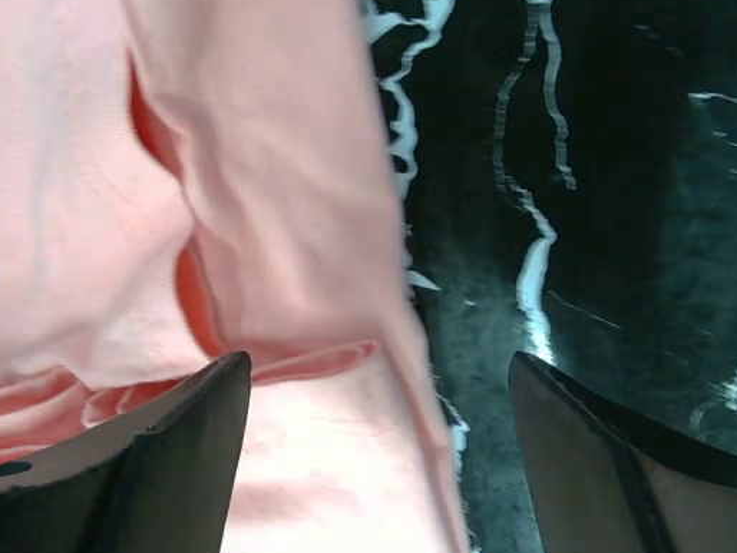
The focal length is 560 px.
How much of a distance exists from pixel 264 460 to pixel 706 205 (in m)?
0.157

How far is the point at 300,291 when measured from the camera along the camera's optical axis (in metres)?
0.176

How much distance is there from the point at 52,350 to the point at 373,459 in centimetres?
11.8

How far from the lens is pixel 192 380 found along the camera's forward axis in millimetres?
124

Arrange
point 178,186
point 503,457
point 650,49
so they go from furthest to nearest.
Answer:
1. point 503,457
2. point 178,186
3. point 650,49

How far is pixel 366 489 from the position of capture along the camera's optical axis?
0.193 metres

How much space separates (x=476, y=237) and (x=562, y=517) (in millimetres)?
83

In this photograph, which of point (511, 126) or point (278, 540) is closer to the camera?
point (511, 126)

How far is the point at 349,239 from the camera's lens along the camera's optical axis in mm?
170

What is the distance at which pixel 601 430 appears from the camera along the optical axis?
90mm

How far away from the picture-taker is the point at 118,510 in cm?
7.7

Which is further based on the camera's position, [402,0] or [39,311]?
[39,311]

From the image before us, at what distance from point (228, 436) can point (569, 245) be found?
4.16 inches

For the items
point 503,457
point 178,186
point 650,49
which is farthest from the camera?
point 503,457

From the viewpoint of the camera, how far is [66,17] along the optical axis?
0.153 meters

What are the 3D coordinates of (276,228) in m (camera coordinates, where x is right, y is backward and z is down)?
(-0.028, -0.170, -0.014)

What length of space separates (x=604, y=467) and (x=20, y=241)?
0.610 feet

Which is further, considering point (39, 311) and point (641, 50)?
point (39, 311)

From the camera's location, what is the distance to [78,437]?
0.091 m

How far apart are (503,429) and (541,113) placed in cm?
10.4

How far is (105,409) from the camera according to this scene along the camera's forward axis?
0.188 metres

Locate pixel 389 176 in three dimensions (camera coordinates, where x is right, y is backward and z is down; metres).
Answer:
(0.006, -0.163, -0.029)

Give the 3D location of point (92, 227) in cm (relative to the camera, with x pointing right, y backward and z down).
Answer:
(-8.6, -17.7, -1.5)
